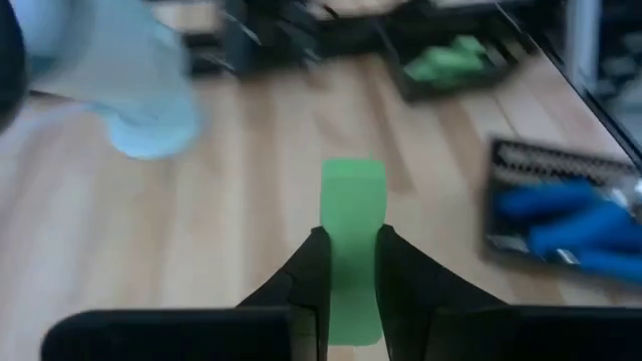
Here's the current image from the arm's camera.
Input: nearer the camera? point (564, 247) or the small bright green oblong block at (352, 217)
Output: small bright green oblong block at (352, 217)
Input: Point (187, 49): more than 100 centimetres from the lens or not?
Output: no
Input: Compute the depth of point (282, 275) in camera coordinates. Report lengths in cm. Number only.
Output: 7.1
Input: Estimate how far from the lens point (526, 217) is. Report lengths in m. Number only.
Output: 0.280
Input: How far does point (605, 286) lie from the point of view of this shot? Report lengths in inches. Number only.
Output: 10.5
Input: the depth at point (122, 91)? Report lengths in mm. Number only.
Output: 291
